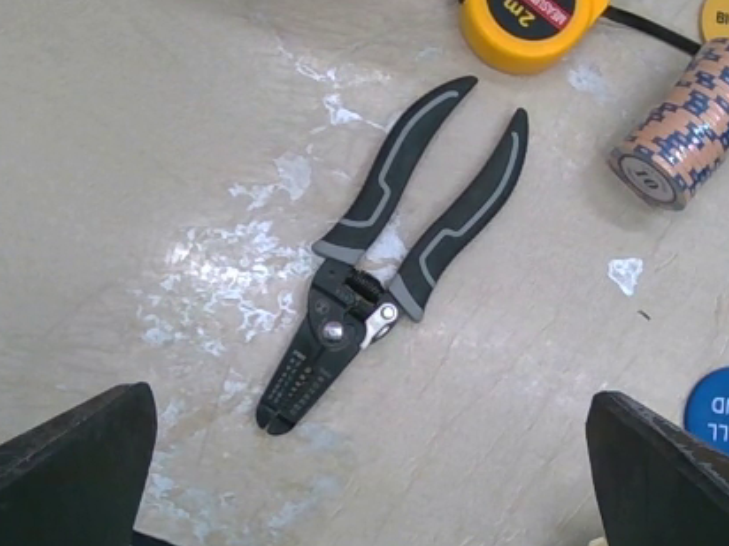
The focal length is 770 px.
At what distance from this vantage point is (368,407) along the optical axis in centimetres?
33.2

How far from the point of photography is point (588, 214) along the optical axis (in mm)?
344

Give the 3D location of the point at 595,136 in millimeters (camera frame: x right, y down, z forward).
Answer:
(107, -63, 347)

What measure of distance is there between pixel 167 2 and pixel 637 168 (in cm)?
21.9

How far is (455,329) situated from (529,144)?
0.092 meters

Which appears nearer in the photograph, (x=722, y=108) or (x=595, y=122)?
(x=722, y=108)

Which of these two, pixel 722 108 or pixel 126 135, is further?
pixel 126 135

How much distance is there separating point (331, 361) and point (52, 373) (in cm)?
11.7

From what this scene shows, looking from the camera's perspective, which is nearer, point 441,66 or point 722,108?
point 722,108

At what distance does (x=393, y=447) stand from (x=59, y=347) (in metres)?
0.148

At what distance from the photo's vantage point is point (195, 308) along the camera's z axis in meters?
0.332

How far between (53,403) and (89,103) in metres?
0.129

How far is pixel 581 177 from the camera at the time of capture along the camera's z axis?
345 millimetres

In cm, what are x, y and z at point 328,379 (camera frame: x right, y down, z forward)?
(-1.5, 4.5, 32.4)

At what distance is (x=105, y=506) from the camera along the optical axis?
0.125 meters

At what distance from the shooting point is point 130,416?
136 millimetres

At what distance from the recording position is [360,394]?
1.089 ft

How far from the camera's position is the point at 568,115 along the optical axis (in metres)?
0.348

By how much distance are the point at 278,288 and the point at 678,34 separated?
0.220 metres

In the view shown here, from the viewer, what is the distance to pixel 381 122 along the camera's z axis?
34.3 centimetres

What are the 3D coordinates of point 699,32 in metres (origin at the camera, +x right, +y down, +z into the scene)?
(0.160, -0.115, 0.354)
